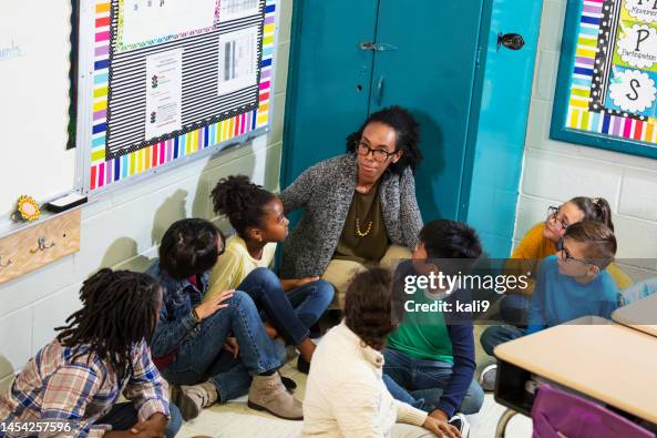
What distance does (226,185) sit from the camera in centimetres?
362

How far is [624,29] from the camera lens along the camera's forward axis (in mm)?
4094

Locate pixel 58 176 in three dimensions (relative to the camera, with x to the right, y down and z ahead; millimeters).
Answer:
(-769, -120, 3065)

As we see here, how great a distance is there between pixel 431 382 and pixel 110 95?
129cm

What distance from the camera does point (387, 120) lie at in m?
3.82

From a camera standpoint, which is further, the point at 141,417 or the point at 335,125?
the point at 335,125

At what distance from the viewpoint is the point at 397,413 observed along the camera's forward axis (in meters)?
2.77

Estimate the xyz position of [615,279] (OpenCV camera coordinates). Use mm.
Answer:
(953, 202, 3579)

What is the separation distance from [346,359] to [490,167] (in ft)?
5.86

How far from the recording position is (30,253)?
9.89ft

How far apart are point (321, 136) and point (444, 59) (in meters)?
0.60

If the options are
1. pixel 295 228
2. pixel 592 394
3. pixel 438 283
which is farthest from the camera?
pixel 295 228

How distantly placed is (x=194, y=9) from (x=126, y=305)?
1.18 m

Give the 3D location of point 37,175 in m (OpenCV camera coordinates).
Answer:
(-0.81, -0.12, 2.99)

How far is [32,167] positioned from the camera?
117 inches

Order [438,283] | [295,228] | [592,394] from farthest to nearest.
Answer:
[295,228], [438,283], [592,394]

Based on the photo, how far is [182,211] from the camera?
147 inches

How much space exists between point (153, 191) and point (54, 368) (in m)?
1.00

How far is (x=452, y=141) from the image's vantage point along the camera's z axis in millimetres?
3995

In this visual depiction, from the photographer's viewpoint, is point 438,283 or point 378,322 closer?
point 378,322

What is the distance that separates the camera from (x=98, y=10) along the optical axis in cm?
306

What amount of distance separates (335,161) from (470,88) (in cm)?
57

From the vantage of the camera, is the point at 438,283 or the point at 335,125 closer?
the point at 438,283
